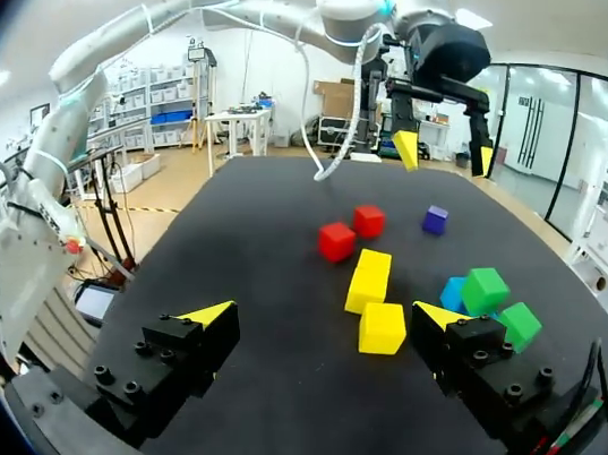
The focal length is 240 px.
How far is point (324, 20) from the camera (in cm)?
28.2
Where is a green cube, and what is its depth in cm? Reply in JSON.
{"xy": [486, 291], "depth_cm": 15.2}
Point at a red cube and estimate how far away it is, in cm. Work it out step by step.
Location: (337, 240)
Edge pixels: (337, 223), (337, 260)
Apparent size = 260 - 223 = 37 px
Physical size ~ 4.2 cm
Distance = focal length * physical size / apparent size = 240 * 4.2 / 37 = 27.2 cm
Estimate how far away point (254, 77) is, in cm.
343.0
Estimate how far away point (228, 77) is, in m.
3.340
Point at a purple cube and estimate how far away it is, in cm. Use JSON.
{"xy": [435, 221], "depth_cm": 33.6}
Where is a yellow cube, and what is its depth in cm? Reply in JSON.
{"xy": [383, 331], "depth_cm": 15.3}
